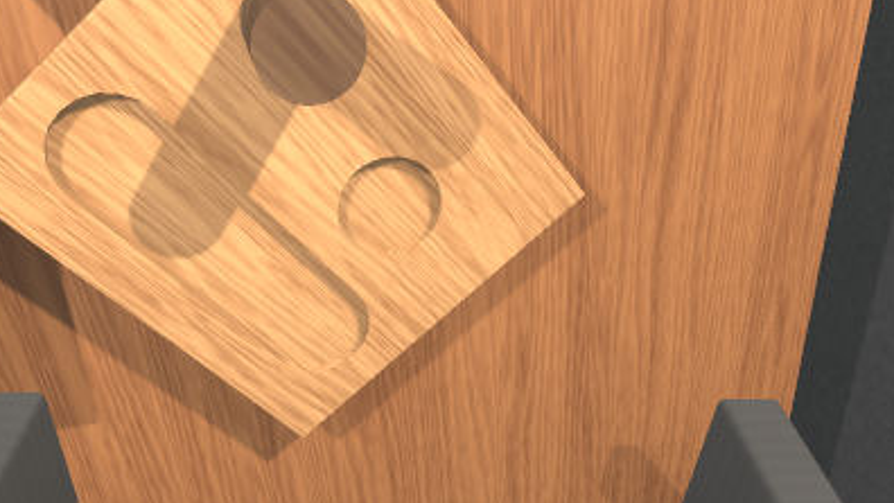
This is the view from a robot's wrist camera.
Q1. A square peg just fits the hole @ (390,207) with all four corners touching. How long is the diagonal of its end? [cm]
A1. 4.2

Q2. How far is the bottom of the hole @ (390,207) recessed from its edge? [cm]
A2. 0.5

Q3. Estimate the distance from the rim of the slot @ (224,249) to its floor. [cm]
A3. 0.5

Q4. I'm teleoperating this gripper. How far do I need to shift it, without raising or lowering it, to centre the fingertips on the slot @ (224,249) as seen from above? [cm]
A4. 5.1

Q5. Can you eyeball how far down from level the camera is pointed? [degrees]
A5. 58

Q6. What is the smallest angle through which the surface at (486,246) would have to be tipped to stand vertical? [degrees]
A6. 90

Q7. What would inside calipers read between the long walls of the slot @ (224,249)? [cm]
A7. 4.4

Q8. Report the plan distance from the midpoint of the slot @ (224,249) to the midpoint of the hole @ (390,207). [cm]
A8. 6.7

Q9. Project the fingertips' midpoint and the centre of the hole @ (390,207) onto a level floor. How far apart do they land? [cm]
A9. 5.7

